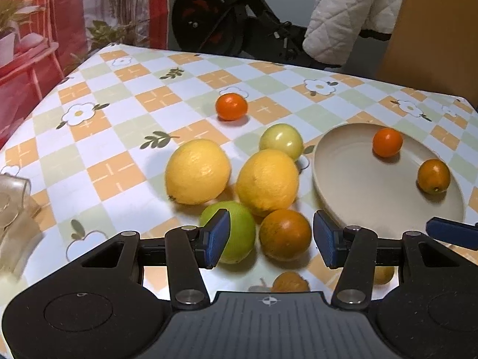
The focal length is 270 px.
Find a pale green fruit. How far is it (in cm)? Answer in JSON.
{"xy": [281, 141], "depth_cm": 27.7}
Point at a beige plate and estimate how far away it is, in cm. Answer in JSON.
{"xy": [350, 193], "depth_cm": 28.2}
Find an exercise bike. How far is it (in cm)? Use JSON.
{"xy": [218, 13], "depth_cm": 112.5}
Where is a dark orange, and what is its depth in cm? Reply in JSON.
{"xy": [285, 235], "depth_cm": 19.9}
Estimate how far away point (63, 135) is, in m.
0.282
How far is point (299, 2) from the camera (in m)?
1.234
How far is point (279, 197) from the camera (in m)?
0.223
